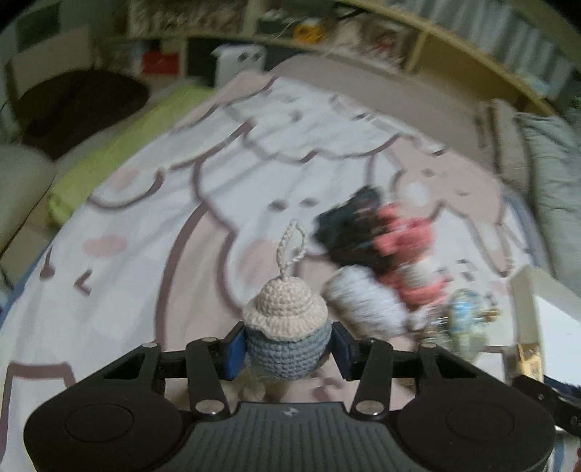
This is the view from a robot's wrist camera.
the point at 145,80 distance to camera: 103 centimetres
the point at 436,211 camera range: 41 centimetres
direct distance the point at 75,196–the point at 244,319: 55 centimetres
